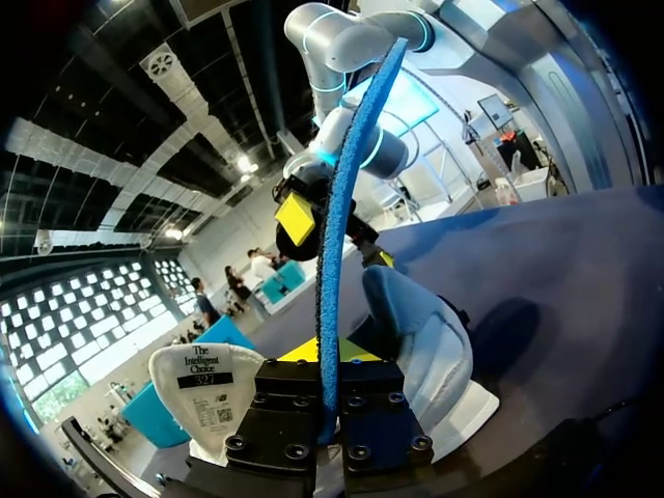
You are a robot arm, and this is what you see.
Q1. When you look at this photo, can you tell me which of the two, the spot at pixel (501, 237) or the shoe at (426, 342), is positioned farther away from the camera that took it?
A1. The spot at pixel (501, 237)

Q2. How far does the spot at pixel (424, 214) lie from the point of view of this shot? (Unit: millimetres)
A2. 3065 millimetres

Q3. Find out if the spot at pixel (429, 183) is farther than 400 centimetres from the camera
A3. No

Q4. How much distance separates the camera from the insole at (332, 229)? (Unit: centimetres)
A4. 7.4 centimetres

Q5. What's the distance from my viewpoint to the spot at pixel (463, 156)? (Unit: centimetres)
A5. 258.8 centimetres

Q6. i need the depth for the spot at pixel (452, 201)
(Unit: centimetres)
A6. 260.9 centimetres

